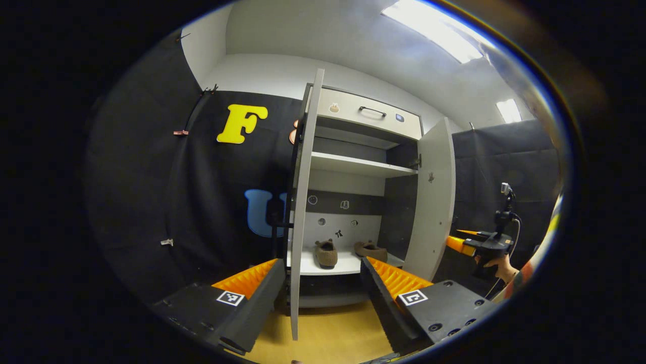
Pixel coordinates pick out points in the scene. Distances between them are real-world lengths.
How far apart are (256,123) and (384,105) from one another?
0.81 meters

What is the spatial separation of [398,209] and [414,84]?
7.985 feet

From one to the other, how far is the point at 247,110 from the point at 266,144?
0.34 meters

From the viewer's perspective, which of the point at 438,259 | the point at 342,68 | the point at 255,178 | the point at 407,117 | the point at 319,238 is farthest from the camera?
the point at 342,68

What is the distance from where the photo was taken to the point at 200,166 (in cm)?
77.8

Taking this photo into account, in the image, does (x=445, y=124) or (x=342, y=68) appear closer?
(x=445, y=124)

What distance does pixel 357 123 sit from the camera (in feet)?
1.87

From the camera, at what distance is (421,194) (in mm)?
553

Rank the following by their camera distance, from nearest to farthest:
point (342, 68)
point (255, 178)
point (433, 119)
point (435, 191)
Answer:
1. point (435, 191)
2. point (255, 178)
3. point (342, 68)
4. point (433, 119)

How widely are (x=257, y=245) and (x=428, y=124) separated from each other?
2818 millimetres

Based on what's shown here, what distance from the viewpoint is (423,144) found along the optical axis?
55.8cm

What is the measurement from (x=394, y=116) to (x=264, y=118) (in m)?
0.83

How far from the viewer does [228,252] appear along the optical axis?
81.9 centimetres

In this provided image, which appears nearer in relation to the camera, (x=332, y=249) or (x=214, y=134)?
(x=332, y=249)

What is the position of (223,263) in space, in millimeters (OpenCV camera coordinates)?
(-644, 578, 788)

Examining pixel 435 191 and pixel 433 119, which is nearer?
pixel 435 191

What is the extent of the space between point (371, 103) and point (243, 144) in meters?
0.78

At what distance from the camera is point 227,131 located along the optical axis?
0.86 meters

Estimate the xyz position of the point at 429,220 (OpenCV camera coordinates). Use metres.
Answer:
(0.390, 0.145, 0.483)

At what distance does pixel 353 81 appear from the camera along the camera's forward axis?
1.62 meters

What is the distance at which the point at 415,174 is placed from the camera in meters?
0.61

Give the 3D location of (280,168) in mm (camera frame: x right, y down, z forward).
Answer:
(-263, -123, 994)

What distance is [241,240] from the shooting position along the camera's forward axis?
86.8 centimetres
